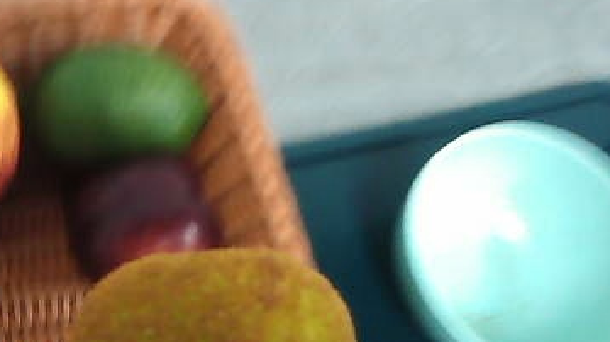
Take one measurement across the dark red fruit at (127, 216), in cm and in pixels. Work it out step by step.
Physical span ~ 5.4 cm
Endpoints: (76, 230), (200, 197)
Apparent span = sqrt((200 - 76)**2 + (230 - 197)**2) = 128 px
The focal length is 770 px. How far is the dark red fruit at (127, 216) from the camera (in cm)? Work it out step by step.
Distance from the camera = focal length * physical span / apparent span = 770 * 5.4 / 128 = 32.5 cm
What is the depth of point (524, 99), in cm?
44.4
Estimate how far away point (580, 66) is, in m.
0.46
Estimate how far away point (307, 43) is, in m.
0.43
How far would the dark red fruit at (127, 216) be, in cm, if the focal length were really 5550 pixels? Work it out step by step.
Distance from the camera = focal length * physical span / apparent span = 5550 * 5.4 / 128 = 234.1 cm
